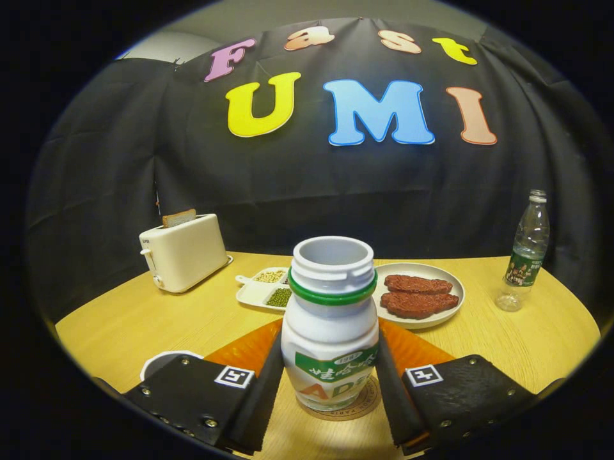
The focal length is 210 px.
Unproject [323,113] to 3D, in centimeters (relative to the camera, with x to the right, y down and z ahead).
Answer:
(4.5, -46.8, 62.6)

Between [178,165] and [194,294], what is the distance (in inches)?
35.26

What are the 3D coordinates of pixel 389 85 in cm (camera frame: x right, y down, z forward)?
(26.4, -59.0, 52.3)

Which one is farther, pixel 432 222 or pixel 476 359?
pixel 432 222

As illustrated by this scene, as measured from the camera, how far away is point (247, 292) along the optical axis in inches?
15.22

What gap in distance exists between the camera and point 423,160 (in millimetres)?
570

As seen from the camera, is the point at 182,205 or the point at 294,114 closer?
the point at 294,114

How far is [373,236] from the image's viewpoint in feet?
2.244

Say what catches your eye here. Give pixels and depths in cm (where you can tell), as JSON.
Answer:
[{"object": "white juice bottle", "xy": [330, 322], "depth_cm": 8.8}, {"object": "cream toaster", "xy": [184, 252], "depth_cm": 47.3}, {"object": "plate", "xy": [453, 300], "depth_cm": 23.3}, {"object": "orange mat", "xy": [244, 348], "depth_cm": 9.7}, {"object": "white cup", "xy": [164, 363]}, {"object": "round printed coaster", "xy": [369, 399]}]

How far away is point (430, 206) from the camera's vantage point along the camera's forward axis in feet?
1.974

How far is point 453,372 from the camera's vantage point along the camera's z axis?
0.050m

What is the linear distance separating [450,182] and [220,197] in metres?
0.911

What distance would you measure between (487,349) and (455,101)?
2.748 ft

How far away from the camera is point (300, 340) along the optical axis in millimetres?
93

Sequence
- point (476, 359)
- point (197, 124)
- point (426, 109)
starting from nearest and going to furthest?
point (476, 359), point (426, 109), point (197, 124)

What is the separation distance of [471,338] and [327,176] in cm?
64.5

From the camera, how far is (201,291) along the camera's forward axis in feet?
1.441

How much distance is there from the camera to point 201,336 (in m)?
0.267
